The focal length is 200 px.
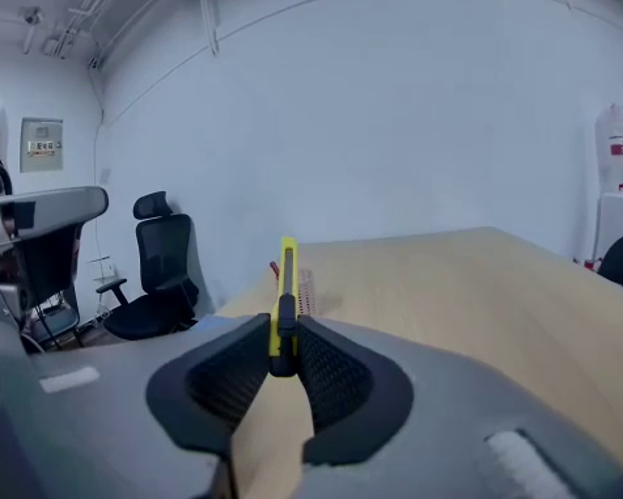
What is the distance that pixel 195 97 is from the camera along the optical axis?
854 millimetres

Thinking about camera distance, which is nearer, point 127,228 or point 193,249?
point 193,249

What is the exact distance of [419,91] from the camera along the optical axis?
64.2cm

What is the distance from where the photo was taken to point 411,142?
0.73m

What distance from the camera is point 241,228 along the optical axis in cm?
105.9

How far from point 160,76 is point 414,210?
6.091 feet

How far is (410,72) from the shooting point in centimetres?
61.9

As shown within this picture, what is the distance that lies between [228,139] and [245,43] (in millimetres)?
577

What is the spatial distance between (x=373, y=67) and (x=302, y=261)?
0.90 m

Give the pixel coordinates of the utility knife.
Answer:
[285, 297]

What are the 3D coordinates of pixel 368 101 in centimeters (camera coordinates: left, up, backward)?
(-26.6, 62.9, -71.0)

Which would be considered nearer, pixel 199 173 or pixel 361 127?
pixel 361 127

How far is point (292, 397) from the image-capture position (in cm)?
24.2

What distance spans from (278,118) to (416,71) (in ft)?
2.23

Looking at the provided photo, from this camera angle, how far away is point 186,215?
1.13 meters

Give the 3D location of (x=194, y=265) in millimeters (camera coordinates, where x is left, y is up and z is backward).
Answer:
(814, -129, -1248)

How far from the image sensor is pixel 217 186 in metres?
1.01
